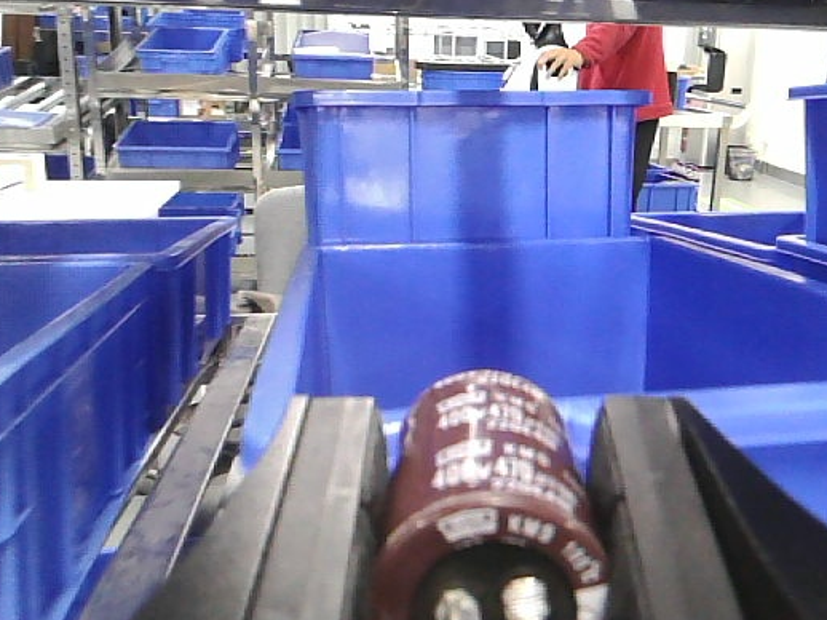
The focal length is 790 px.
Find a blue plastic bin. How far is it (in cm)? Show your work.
Pixel: (403, 165)
Edge pixels: (307, 166), (629, 166)
Apparent size = 629 - 307 = 322 px
Physical size ≈ 30.7 cm
Depth = focal length * physical size / apparent size = 790 * 30.7 / 322 = 75.3 cm
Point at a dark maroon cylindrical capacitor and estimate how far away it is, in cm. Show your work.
Pixel: (492, 560)
Edge pixels: (388, 509), (588, 509)
Apparent size = 588 - 388 = 200 px
Physical size ≈ 2.5 cm
Depth = focal length * physical size / apparent size = 790 * 2.5 / 200 = 9.9 cm
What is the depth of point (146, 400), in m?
0.69
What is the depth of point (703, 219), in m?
1.10
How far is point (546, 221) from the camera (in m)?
0.76
